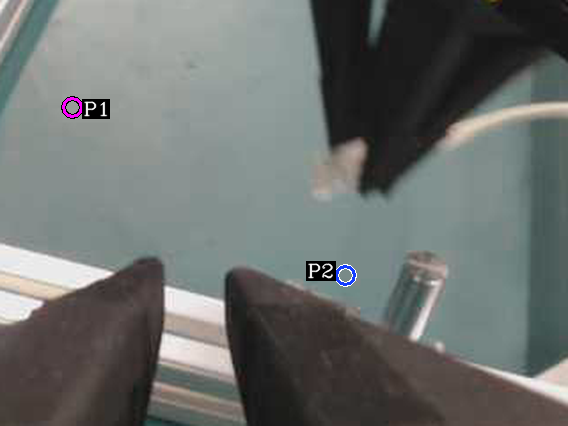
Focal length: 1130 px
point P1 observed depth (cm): 44.8
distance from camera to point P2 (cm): 41.5
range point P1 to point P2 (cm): 13.0
